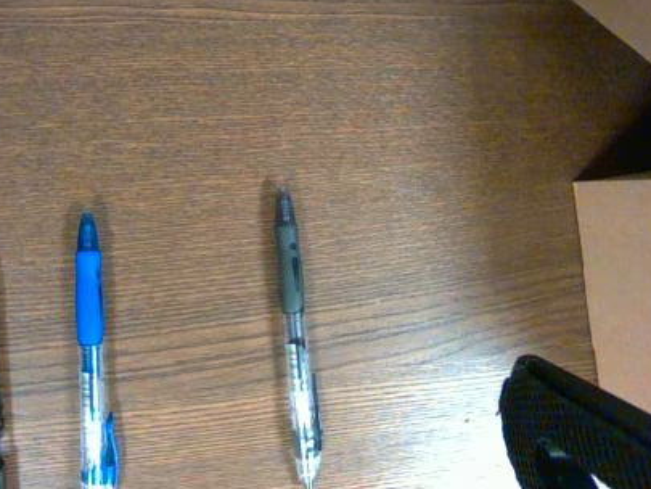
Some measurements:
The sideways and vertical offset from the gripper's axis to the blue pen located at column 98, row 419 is 7 cm to the left and 12 cm down.
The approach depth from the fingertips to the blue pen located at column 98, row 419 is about 9 cm.
